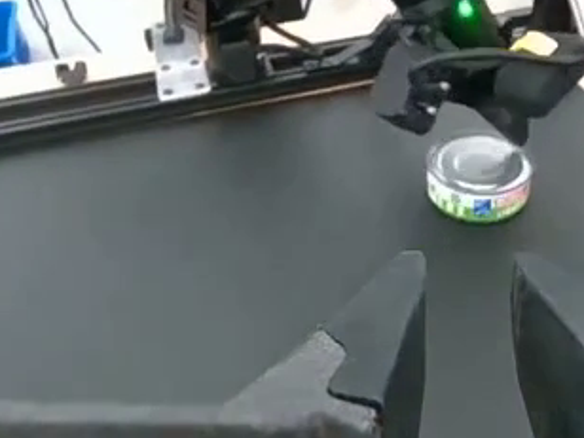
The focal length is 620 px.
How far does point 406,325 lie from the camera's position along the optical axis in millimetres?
77

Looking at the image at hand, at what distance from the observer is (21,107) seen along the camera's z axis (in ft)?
2.185

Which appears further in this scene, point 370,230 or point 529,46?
point 370,230

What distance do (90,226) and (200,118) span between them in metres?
0.166

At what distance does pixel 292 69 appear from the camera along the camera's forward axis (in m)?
0.664

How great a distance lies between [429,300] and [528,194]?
135 mm

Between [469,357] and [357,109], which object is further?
[357,109]

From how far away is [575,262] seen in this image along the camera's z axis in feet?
1.396

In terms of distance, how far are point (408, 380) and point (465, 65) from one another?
0.355m

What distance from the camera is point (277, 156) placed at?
57.1 centimetres

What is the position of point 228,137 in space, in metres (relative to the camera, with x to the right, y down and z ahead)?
(-0.058, -0.078, 0.604)

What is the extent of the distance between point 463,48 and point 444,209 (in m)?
0.136

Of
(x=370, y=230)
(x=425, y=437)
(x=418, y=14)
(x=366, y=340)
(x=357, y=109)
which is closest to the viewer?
(x=366, y=340)

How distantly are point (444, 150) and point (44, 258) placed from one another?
1.051 ft

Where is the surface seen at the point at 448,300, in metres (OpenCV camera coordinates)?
(0.108, 0.057, 0.418)

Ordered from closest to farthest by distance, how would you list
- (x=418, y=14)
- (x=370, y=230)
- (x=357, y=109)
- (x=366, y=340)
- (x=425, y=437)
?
(x=366, y=340) < (x=425, y=437) < (x=418, y=14) < (x=370, y=230) < (x=357, y=109)

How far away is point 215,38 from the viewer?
2.012 ft

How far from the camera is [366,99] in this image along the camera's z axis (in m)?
0.632

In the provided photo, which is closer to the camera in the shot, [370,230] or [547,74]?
[547,74]

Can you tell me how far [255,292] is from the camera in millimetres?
450

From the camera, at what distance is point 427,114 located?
40.6 cm

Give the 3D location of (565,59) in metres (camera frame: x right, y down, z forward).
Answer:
(0.169, -0.099, 0.353)

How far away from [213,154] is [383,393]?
0.535 meters
